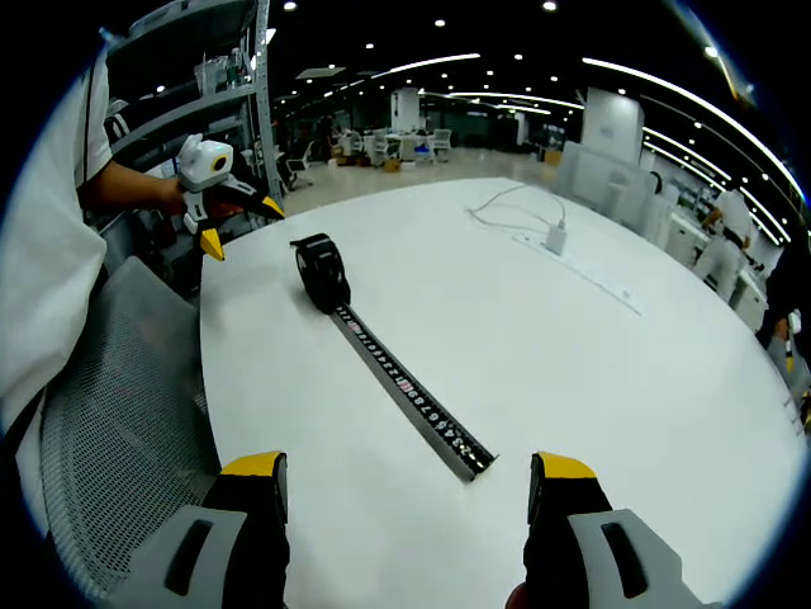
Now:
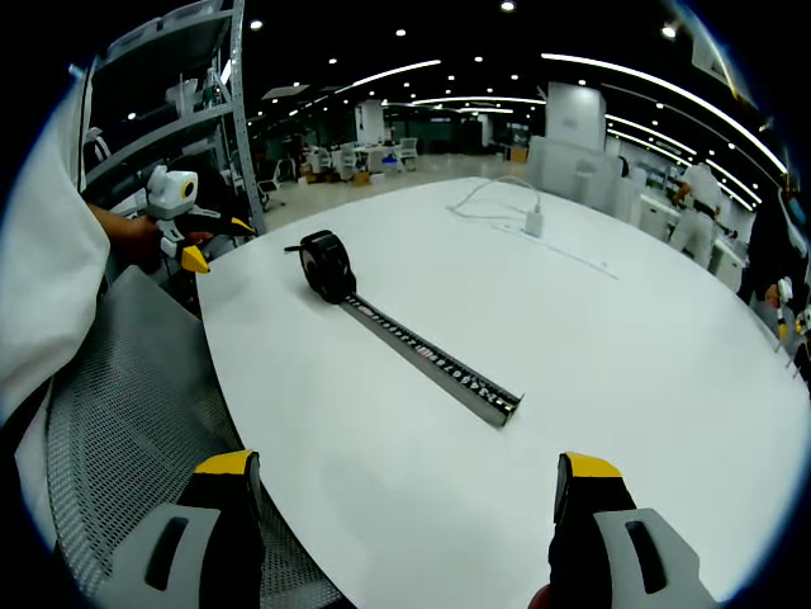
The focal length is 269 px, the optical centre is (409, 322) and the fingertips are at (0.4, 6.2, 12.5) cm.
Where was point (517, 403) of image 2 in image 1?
[491, 461]
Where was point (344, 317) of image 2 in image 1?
[331, 330]
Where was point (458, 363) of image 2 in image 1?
[437, 404]
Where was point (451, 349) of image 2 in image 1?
[435, 385]
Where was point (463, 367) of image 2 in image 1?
[441, 410]
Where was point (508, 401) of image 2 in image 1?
[482, 457]
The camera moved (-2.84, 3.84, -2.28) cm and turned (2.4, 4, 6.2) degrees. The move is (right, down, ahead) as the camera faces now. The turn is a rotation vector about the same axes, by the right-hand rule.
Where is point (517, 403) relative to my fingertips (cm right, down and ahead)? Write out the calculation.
In image 1: (491, 461)
Lens distortion: too large to triangulate
Depth ~ 20.2 cm
Right of the camera ~ 9.0 cm
Down from the camera ~ 6.7 cm
Offset = (right, down, depth) - fingertips = (9.0, 6.7, 20.2) - (0.4, 6.2, 12.5) = (8.6, 0.5, 7.7) cm
Would closing now pinch that exact spot? no
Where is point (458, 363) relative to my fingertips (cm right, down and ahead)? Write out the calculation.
In image 1: (437, 404)
Lens distortion: small
Corrected for the turn = (437, 404) rotated by (-2.4, -4, -6.2) degrees = (428, 413)
Disparity in y = 413 - 363 = 50 px
Pixels from centre = 413 - 322 = 91 px
Depth = (focal length * move down - pixels from centre * move ahead) / disparity = (269 * 3.84 - 91 * (-2.28)) / 50 = (1032.96 - (-207.48)) / 50 = 1240.44 / 50 = 24.8 cm
Right of the camera = (x - centre x) * depth / focal length = (458 - 409) * 24.8 / 269 = 4.5 cm
Down from the camera = (y - centre y) * depth / focal length = (363 - 322) * 24.8 / 269 = 3.8 cm
Offset = (right, down, depth) - fingertips = (4.5, 3.8, 24.8) - (0.4, 6.2, 12.5) = (4.1, -2.4, 12.3) cm
Would closing now pinch that exact spot? no
